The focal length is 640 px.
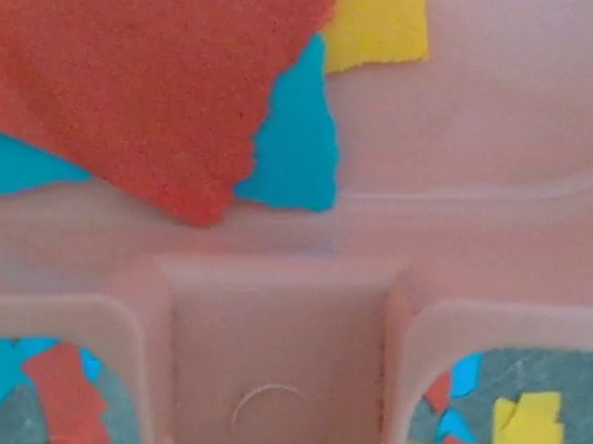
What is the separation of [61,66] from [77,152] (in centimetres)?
1.1

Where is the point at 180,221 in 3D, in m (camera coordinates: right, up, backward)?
(-0.015, 0.000, -0.083)

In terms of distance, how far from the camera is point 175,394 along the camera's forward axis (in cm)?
6.4

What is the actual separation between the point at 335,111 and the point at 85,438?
0.324 m

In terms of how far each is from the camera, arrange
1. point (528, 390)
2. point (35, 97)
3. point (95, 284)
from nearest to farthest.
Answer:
1. point (95, 284)
2. point (35, 97)
3. point (528, 390)

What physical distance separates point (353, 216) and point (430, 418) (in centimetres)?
41.4

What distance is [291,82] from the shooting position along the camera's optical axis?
0.081 m

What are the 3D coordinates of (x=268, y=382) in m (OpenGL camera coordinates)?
(-0.003, -0.016, -0.064)

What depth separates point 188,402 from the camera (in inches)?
2.54

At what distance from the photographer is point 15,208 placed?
3.26 inches

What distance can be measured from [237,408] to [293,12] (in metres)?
0.047

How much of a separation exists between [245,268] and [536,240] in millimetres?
36

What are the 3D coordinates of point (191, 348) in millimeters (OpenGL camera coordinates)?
(-10, -13, -64)

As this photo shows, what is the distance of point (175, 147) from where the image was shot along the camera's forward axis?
0.270ft

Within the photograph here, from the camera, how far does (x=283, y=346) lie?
2.50 inches

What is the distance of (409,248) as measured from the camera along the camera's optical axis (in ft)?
0.240

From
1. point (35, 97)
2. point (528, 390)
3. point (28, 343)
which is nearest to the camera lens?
point (35, 97)

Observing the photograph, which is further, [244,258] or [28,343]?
[28,343]

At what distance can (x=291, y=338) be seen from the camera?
0.063 meters

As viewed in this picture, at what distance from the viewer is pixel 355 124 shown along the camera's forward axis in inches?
3.35

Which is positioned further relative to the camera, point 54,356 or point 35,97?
point 54,356
